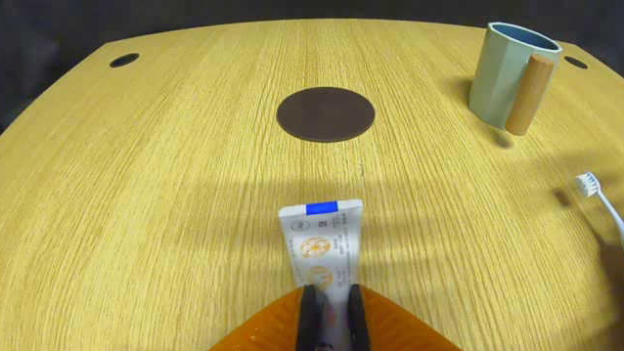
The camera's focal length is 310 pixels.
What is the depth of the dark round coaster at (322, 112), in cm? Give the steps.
True size ≈ 9.5 cm
Edges: (277, 114), (375, 114)
Size in the image = 375 − 277 = 98 px
Distance from the camera = focal length × true size / size in the image = 310 × 9.5 / 98 = 30.1 cm
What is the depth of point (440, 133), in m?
0.282
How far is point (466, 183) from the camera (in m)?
0.232
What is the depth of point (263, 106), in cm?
31.5
